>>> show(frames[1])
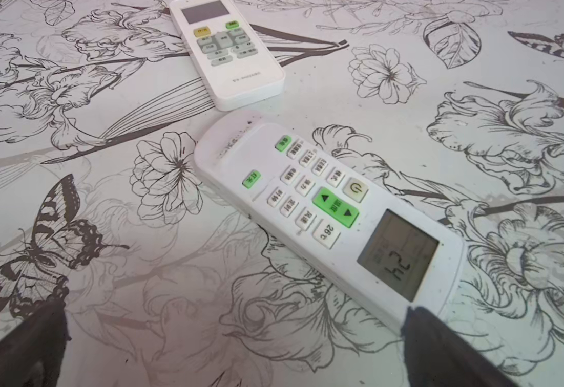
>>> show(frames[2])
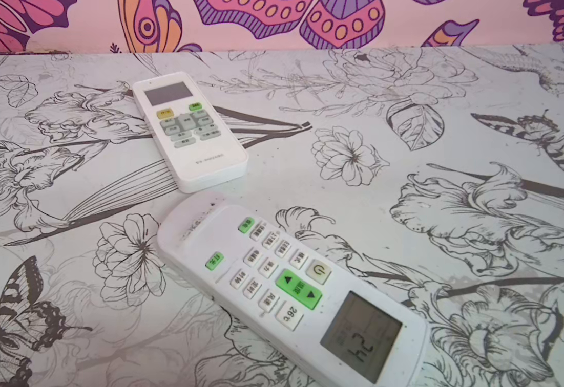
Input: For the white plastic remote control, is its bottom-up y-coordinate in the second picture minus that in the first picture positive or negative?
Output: Negative
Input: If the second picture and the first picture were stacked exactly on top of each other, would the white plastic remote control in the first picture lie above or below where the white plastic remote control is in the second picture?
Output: Above
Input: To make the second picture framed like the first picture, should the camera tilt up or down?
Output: Down
